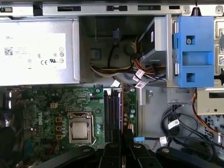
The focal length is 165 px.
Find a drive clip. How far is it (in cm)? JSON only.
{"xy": [192, 50], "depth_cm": 18.9}
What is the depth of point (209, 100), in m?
0.201
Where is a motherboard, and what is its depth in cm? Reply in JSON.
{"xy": [46, 113], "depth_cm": 33.8}
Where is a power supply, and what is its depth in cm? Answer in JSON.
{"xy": [25, 50], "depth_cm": 19.9}
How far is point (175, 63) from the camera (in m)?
0.197
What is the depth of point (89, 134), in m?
0.345
